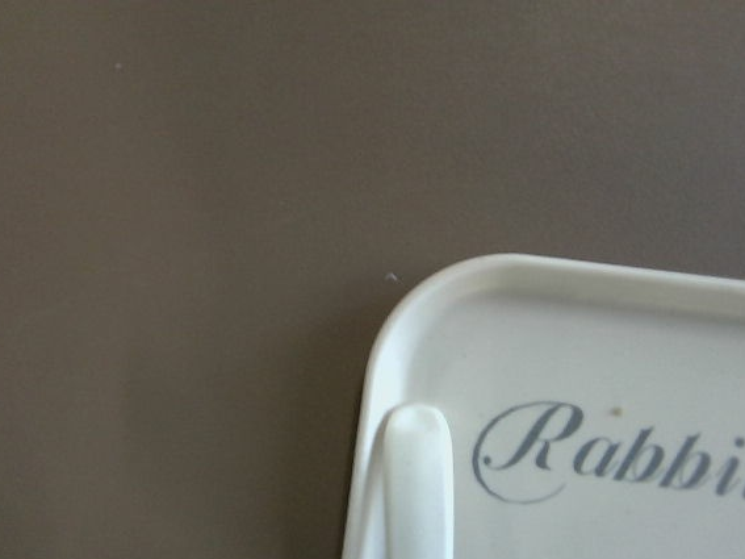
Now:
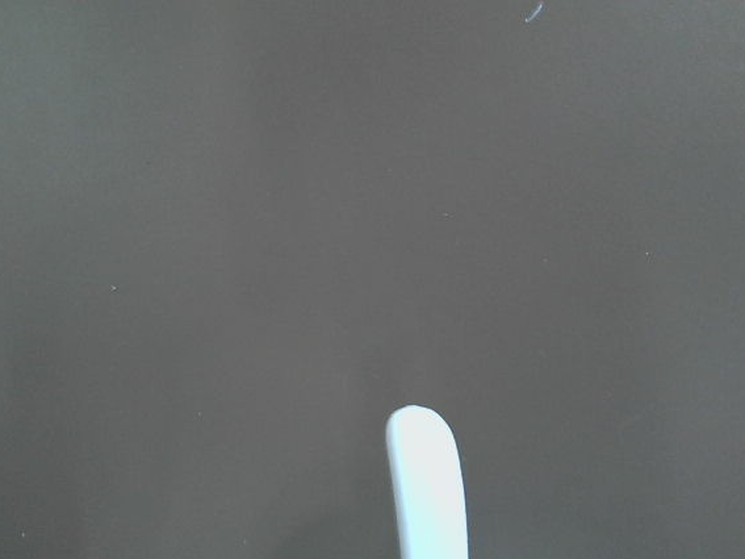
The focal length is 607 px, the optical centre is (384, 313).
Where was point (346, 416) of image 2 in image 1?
out of view
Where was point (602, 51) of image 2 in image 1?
out of view
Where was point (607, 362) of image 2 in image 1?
[22, 222]
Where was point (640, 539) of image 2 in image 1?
[5, 496]
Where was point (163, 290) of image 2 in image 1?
out of view
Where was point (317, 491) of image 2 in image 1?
out of view
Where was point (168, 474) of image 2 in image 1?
out of view
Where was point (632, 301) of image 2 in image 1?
[78, 137]
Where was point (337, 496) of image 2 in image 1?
out of view
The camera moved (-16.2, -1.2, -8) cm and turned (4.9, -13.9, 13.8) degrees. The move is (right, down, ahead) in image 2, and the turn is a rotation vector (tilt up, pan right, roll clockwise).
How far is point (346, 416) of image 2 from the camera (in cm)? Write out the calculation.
Same point in image 1: out of view, so can't triangulate
Depth by eye ≈ 31.8 cm
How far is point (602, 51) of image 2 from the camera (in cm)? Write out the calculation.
Same point in image 1: out of view, so can't triangulate
Depth by eye ≈ 27.9 cm
